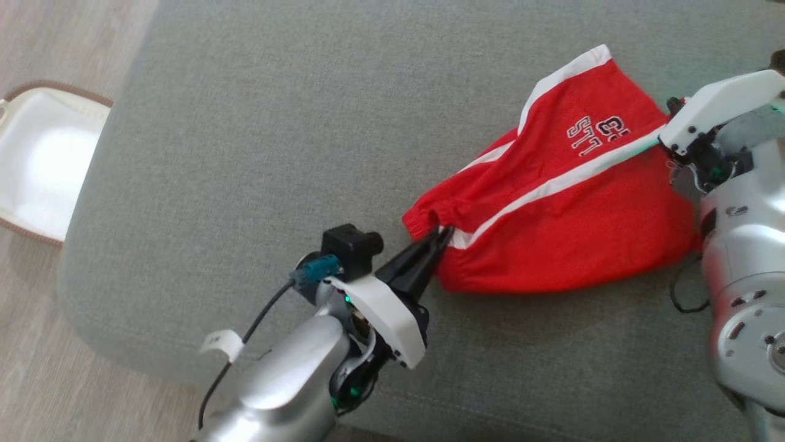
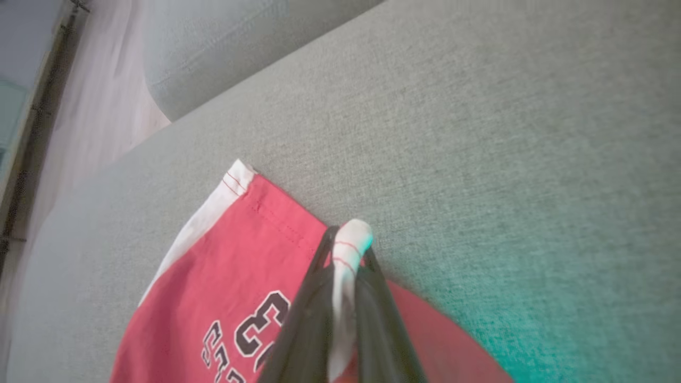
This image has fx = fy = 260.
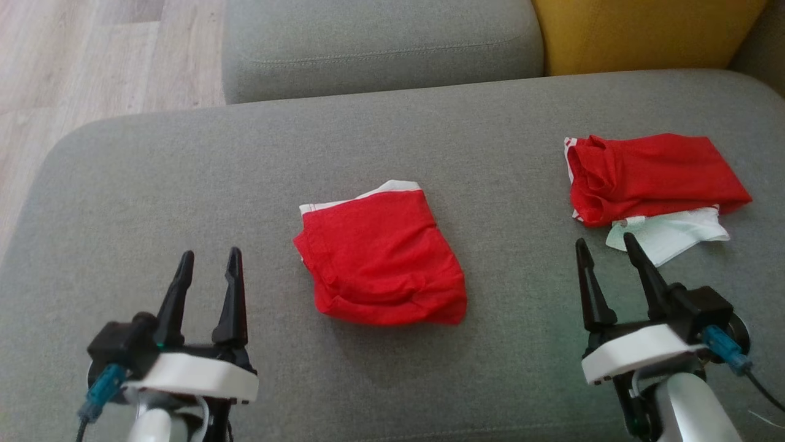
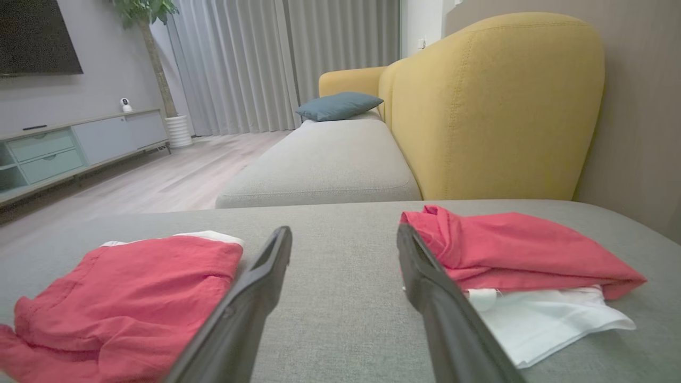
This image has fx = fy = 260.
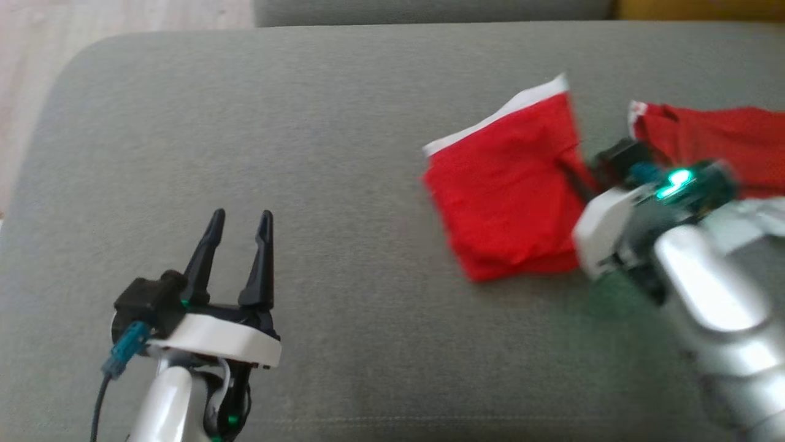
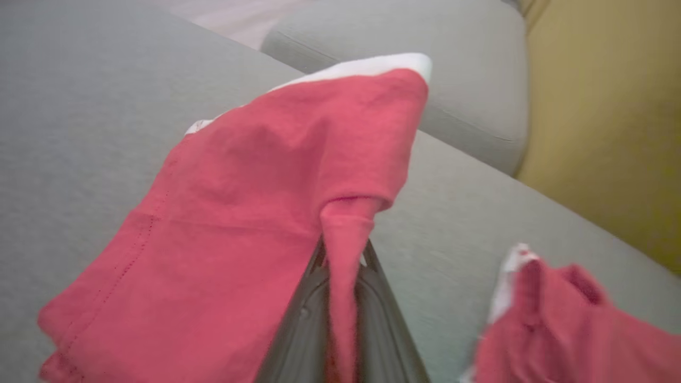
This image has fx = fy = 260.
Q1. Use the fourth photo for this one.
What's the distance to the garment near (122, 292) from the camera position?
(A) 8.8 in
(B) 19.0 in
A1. A

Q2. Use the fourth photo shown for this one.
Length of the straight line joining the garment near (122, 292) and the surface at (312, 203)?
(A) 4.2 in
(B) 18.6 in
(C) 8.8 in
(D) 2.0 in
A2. B

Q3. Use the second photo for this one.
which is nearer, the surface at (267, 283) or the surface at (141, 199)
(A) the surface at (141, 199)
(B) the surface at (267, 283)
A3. B

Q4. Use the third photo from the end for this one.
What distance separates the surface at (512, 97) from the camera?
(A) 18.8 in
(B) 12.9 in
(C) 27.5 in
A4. A

